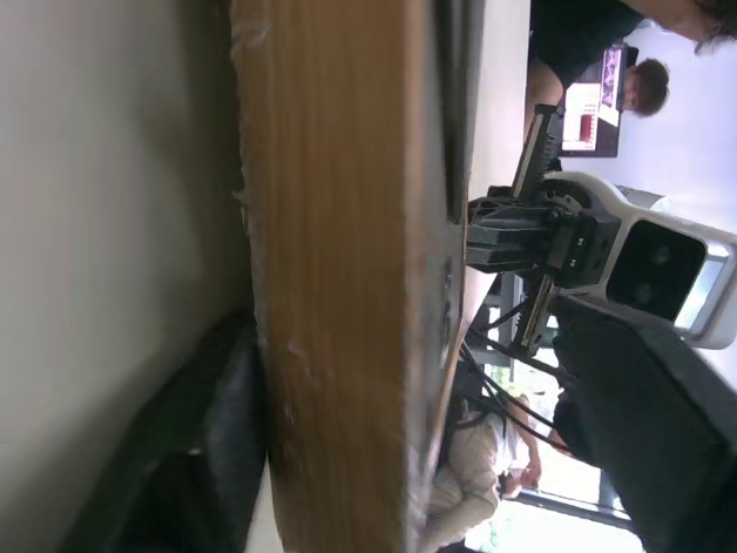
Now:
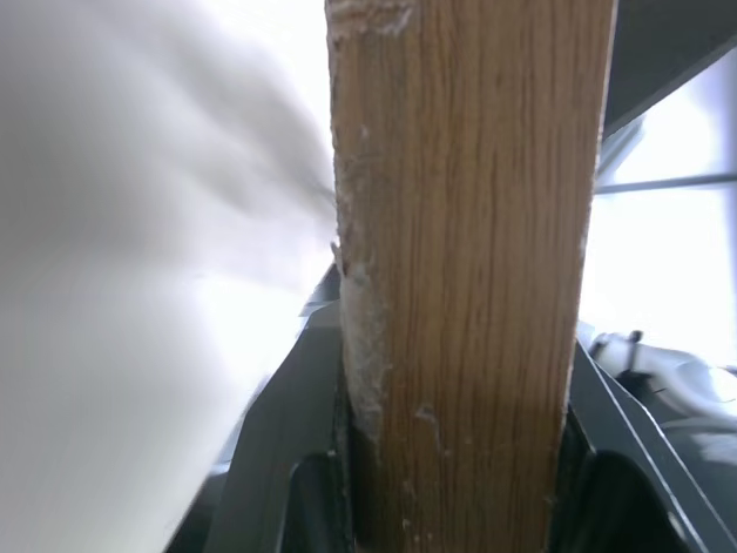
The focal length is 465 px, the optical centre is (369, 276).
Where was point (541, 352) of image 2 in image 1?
moved
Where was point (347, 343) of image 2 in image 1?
moved
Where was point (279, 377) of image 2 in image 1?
on the gripper
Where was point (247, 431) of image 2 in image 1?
on the gripper
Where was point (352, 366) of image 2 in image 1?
moved
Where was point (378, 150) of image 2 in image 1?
moved
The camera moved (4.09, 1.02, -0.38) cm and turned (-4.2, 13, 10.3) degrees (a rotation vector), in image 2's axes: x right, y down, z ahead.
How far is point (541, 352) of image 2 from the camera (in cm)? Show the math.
In image 1: it moved, so can't triangulate
Depth ≈ 5.8 cm
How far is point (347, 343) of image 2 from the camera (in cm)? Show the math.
In image 1: it moved, so can't triangulate
Depth ≈ 6.1 cm
